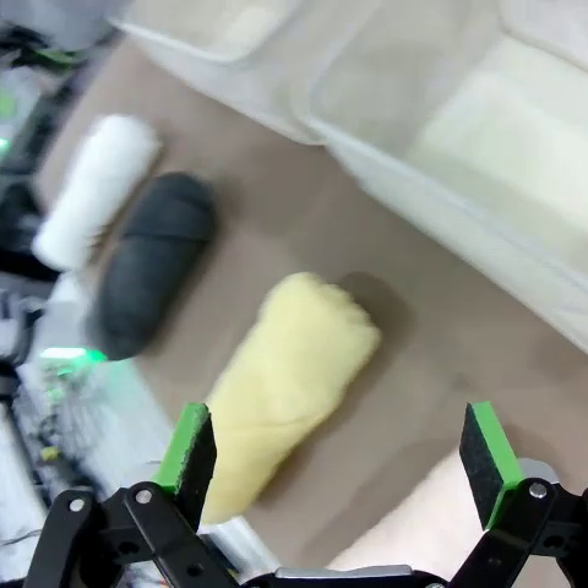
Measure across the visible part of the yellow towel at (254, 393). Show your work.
Actual span: about 7.8 cm
Endpoints: (223, 373), (310, 430)
Apparent span = sqrt((310 - 223)^2 + (430 - 373)^2) = 104 px
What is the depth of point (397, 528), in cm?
25.7
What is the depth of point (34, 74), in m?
1.344
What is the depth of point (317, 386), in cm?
31.0
